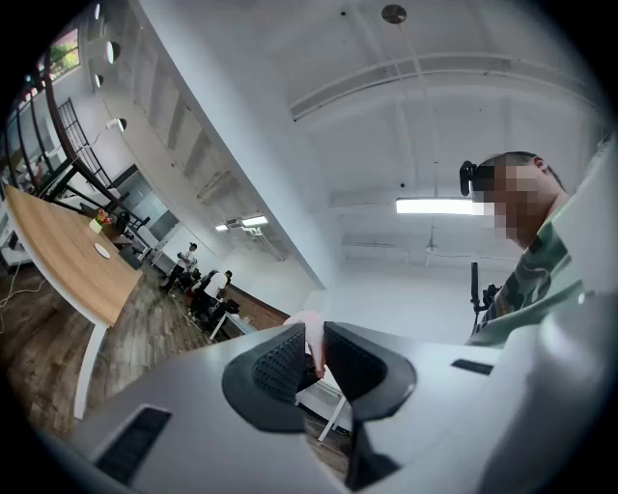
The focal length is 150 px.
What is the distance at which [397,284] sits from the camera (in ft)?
7.815

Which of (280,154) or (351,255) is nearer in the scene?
(280,154)

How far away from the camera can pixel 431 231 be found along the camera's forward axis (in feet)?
6.809

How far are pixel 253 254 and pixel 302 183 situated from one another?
4.255 m

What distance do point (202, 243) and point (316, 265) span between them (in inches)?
233.09

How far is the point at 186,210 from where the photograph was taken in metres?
5.037

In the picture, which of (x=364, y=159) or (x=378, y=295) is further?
(x=378, y=295)

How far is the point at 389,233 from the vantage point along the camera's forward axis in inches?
100.35

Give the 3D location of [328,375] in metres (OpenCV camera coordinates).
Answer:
(0.250, 1.912, 1.834)

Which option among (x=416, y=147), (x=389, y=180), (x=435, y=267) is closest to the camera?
(x=416, y=147)

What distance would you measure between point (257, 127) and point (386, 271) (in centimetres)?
306.5

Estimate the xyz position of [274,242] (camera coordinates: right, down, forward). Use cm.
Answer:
(-117.2, -26.7, 446.0)

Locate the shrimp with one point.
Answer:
[313, 332]

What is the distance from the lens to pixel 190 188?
16.432ft

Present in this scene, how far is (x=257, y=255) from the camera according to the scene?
5.372 metres

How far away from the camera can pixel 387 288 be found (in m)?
2.423

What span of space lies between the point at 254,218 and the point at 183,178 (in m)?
4.877

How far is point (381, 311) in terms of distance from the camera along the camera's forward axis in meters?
2.225
